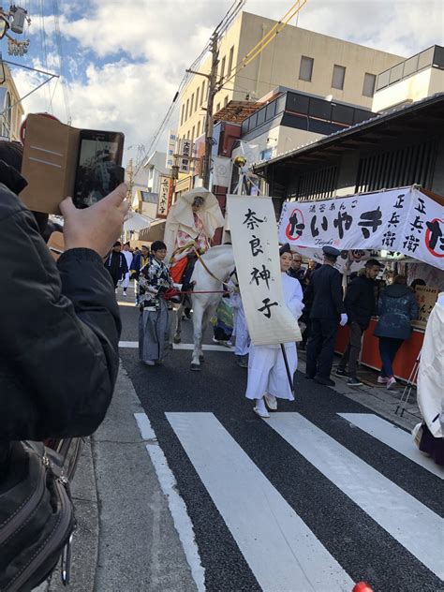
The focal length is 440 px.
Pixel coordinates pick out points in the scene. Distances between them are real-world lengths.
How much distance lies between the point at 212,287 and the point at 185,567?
556 cm

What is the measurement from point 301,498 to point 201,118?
1380 inches

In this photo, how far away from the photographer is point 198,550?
9.46ft

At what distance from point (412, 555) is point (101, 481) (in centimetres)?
242

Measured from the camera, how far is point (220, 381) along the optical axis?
22.6 ft

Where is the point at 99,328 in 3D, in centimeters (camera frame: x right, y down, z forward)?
(-30, 8, 109)

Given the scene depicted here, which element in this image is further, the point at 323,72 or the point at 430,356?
the point at 323,72

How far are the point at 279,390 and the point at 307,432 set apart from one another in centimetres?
69

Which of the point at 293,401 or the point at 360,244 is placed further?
the point at 360,244

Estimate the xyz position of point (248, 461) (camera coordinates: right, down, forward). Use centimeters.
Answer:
(26, 161, 427)

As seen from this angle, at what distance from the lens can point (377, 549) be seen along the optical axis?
308 centimetres

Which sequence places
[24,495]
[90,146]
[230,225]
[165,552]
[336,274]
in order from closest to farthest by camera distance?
1. [24,495]
2. [90,146]
3. [165,552]
4. [230,225]
5. [336,274]

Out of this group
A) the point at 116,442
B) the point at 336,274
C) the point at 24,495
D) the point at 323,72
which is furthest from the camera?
the point at 323,72

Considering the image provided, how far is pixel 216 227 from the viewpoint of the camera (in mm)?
9039

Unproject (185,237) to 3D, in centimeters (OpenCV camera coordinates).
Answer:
(-74, -117, 880)

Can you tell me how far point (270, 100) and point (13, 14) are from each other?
11.0 metres

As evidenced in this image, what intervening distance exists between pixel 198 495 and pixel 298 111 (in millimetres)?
17792

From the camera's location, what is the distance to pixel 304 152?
37.4 ft

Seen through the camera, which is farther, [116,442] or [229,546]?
[116,442]

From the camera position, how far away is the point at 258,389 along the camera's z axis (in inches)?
215

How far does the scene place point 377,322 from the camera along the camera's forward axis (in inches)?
327

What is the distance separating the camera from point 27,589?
1.17 meters

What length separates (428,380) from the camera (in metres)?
4.50
